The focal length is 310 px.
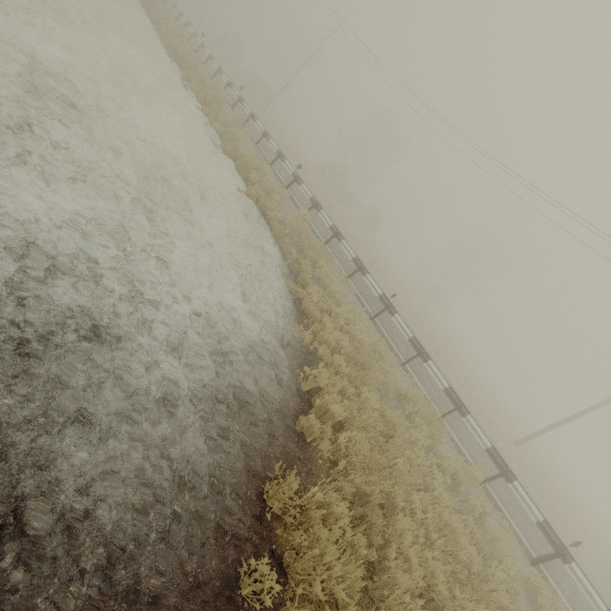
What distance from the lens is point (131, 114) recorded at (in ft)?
26.7

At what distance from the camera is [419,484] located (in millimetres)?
6348

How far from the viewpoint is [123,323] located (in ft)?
11.8

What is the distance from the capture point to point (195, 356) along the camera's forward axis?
4105 millimetres

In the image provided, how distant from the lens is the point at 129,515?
2443mm

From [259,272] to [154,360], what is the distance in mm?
4156

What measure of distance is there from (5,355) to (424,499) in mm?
6273

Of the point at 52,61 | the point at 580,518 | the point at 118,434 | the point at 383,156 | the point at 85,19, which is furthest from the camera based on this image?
the point at 383,156

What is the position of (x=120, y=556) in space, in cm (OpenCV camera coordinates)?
(-135, 184, 224)

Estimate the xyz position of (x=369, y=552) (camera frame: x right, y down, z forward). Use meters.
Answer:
(0.80, 3.05, 3.77)

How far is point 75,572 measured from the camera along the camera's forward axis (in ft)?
6.63

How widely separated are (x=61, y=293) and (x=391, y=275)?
93.5 feet

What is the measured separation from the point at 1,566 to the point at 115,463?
2.74 ft

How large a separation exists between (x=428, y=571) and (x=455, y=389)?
1277cm

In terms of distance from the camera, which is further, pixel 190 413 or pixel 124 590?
pixel 190 413

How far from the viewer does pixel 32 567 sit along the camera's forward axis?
1.90 meters

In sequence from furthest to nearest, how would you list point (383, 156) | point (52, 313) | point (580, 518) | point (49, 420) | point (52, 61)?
point (383, 156), point (580, 518), point (52, 61), point (52, 313), point (49, 420)

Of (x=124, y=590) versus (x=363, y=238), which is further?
(x=363, y=238)

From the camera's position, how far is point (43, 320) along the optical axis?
9.62 feet

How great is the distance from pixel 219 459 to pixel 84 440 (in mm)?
1328

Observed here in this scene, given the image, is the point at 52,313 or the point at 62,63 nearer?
the point at 52,313

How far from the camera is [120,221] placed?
4.82 metres

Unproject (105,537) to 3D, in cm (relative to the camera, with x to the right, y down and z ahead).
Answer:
(-147, 170, 225)
